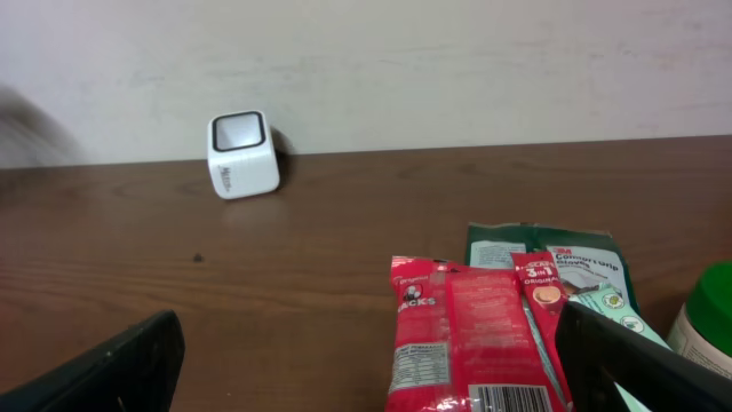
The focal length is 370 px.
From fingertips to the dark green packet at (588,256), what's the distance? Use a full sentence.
Distance from the claw tips to the dark green packet at (588,256) is estimated at 31.4 centimetres.
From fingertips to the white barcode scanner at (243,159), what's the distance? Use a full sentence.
Distance from the claw tips to the white barcode scanner at (243,159) is estimated at 42.5 centimetres.
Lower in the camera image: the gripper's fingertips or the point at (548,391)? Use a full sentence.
In the camera image, the point at (548,391) appears lower than the gripper's fingertips.
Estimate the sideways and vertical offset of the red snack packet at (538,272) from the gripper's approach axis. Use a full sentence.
The sideways and vertical offset from the gripper's axis to the red snack packet at (538,272) is 13.1 centimetres right and 9.1 centimetres down.
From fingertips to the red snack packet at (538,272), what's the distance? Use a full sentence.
Distance from the claw tips to the red snack packet at (538,272) is estimated at 22.7 centimetres.
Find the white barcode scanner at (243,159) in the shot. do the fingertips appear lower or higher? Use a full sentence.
In the shot, the fingertips appear lower than the white barcode scanner at (243,159).
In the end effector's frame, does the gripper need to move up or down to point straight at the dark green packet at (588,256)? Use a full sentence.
For pointing at the dark green packet at (588,256), the required vertical shift in the gripper's own frame is down.
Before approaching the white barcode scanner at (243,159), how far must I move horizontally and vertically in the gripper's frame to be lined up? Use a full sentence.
In the gripper frame, pointing the fingers straight at the white barcode scanner at (243,159) calls for a shift of 15.7 centimetres left and 7.5 centimetres down.
